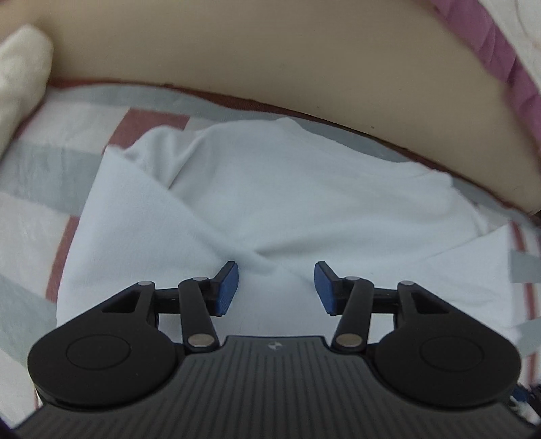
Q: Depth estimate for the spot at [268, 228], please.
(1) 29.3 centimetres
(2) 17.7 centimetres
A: (2)
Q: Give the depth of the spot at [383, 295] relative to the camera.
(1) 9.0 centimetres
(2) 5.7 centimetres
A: (1)
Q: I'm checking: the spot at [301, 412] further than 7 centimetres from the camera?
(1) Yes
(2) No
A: (2)
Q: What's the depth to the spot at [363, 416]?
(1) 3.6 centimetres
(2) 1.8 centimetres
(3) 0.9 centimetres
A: (1)
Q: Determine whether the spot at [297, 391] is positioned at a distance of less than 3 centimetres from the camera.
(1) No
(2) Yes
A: (1)
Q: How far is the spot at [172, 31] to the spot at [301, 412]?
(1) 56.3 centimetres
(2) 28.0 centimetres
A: (2)
